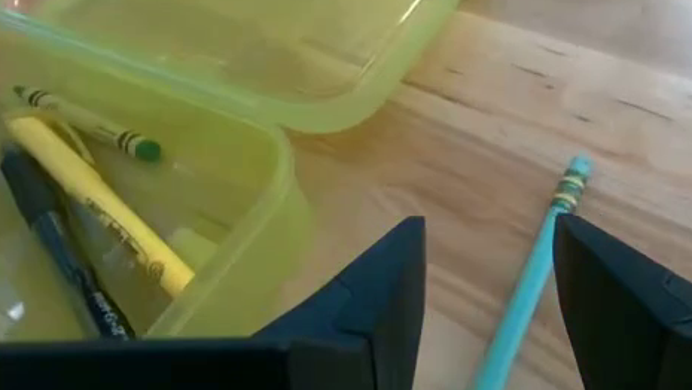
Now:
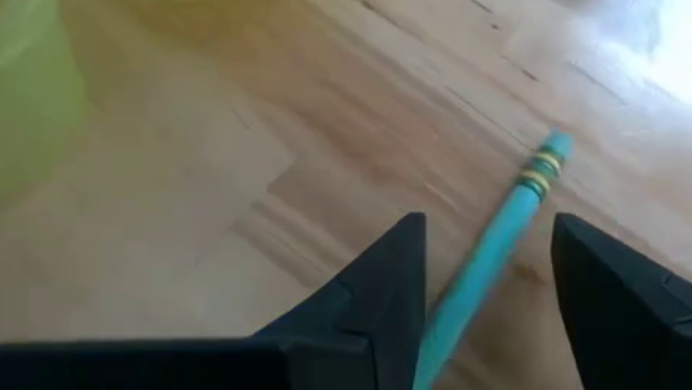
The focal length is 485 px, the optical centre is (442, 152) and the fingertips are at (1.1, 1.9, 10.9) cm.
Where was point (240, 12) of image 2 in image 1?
[369, 130]
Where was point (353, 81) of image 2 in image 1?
[449, 157]
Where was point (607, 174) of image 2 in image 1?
[663, 185]
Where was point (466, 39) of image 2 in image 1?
[527, 103]
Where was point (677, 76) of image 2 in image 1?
out of view
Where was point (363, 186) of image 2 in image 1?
[469, 235]
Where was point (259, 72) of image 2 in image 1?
[388, 168]
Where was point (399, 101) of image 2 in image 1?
[484, 165]
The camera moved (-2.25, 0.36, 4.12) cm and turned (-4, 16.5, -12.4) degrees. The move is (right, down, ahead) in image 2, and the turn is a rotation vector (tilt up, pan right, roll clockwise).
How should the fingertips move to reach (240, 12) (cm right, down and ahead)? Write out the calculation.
Match in image 1: (369, 130)
Lens distortion: small
Corrected for the turn = (369, 130) rotated by (4, -16.5, 12.4) degrees = (227, 60)
Disparity in y = 60 − 12 = 48 px
Pixels from centre = 60 − 152 = -92 px
Depth = (focal length × move down − pixels from centre × move ahead) / disparity = (485 × 0.36 − (-92) × 4.12) / 48 = (174.6 − (-379.04)) / 48 = 553.64 / 48 = 11.5 cm
Right of the camera = (x − centre x) × depth / focal length = (240 − 442) × 11.5 / 485 = -4.8 cm
Down from the camera = (y − centre y) × depth / focal length = (12 − 152) × 11.5 / 485 = -3.3 cm
From the fingertips = (right, down, depth) − fingertips = (-4.8, -3.3, 11.5) − (1.1, 1.9, 10.9) = (-5.9, -5.2, 0.6) cm
Between the fingers? no
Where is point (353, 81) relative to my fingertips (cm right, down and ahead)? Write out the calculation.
Match in image 1: (449, 157)
Lens distortion: small
Corrected for the turn = (449, 157) rotated by (4, -16.5, 12.4) degrees = (309, 109)
Disparity in x = 309 − 353 = -44 px
Pixels from centre = 309 − 442 = -133 px
Depth = (focal length × move right − pixels from centre × move ahead) / disparity = (485 × (-2.25) − (-133) × 4.12) / (-44) = (-1091.25 − (-547.96)) / (-44) = -543.29 / (-44) = 12.3 cm
Right of the camera = (x − centre x) × depth / focal length = (353 − 442) × 12.3 / 485 = -2.3 cm
Down from the camera = (y − centre y) × depth / focal length = (81 − 152) × 12.3 / 485 = -1.8 cm
From the fingertips = (right, down, depth) − fingertips = (-2.3, -1.8, 12.3) − (1.1, 1.9, 10.9) = (-3.4, -3.7, 1.4) cm
Between the fingers? no
